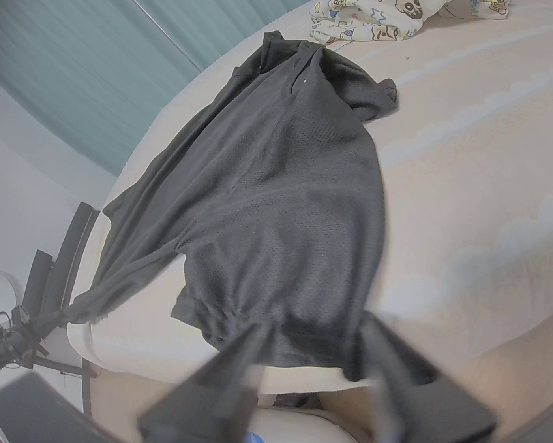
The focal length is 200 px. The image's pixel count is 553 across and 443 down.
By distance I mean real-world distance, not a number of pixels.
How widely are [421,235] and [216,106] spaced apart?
35.4 cm

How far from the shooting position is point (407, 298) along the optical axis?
77 mm

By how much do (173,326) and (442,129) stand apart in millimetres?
246

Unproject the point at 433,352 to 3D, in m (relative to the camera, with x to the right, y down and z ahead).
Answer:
(0.065, 0.058, 0.063)

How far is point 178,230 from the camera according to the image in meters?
0.247

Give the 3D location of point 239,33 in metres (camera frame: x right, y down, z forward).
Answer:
(-0.316, -1.317, 1.125)

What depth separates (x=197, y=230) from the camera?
0.657ft

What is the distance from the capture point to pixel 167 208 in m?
0.255

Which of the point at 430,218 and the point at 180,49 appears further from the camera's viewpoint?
the point at 180,49

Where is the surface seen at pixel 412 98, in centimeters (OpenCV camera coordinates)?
(9.9, -9.2, 11.6)

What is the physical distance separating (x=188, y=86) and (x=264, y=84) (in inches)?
43.02

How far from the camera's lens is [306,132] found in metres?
0.156

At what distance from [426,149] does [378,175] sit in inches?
1.32

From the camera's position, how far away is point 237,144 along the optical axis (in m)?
0.215

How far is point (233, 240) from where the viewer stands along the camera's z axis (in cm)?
17.4

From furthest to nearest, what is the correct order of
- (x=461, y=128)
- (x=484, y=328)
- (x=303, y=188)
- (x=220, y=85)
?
(x=220, y=85) → (x=303, y=188) → (x=461, y=128) → (x=484, y=328)

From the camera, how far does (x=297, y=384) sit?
101 millimetres

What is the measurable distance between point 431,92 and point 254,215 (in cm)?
17.1

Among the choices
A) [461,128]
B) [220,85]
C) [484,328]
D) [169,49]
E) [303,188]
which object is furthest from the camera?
[169,49]

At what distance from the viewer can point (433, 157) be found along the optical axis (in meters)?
0.091

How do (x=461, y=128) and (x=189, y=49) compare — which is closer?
(x=461, y=128)

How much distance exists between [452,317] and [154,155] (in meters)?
0.631
